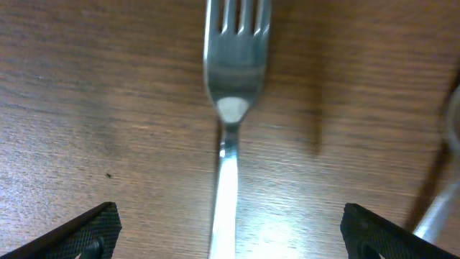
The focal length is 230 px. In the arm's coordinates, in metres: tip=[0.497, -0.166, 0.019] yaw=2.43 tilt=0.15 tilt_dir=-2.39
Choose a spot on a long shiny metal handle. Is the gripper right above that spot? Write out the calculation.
Long shiny metal handle: pixel (223, 237)
Where the gripper would land: (227, 183)
Offset right in the picture ≈ -0.002 m
Offset up in the picture ≈ -0.033 m
Picture right, in the arm's axes = (cos(yaw), sin(yaw)) = (cos(2.43), sin(2.43)) = (-0.757, 0.653)
Picture up, in the arm's axes = (-sin(yaw), cos(yaw)) = (-0.653, -0.757)
Move = offset right * picture right + offset up * picture up = -0.002 * (-0.757, 0.653) + (-0.033) * (-0.653, -0.757) = (0.023, 0.024) m
Target = tip + move = (0.497, -0.166) + (0.023, 0.024) = (0.520, -0.142) m
Length of the move = sqrt(0.023^2 + 0.024^2) = 0.033 m
Lined up (within 0.02 m)? 0.033 >= 0.02, so no
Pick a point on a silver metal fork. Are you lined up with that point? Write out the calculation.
Silver metal fork: pixel (235, 47)
Where the gripper would land: (227, 183)
Offset right in the picture ≈ 0.003 m
Offset up in the picture ≈ 0.066 m
Picture right, in the arm's axes = (cos(yaw), sin(yaw)) = (cos(2.43), sin(2.43)) = (-0.757, 0.653)
Picture up, in the arm's axes = (-sin(yaw), cos(yaw)) = (-0.653, -0.757)
Move = offset right * picture right + offset up * picture up = 0.003 * (-0.757, 0.653) + 0.066 * (-0.653, -0.757) = (-0.045, -0.048) m
Target = tip + move = (0.497, -0.166) + (-0.045, -0.048) = (0.452, -0.214) m
Length of the move = sqrt((-0.045)^2 + (-0.048)^2) = 0.066 m
Lined up (within 0.02 m)? 0.066 >= 0.02, so no
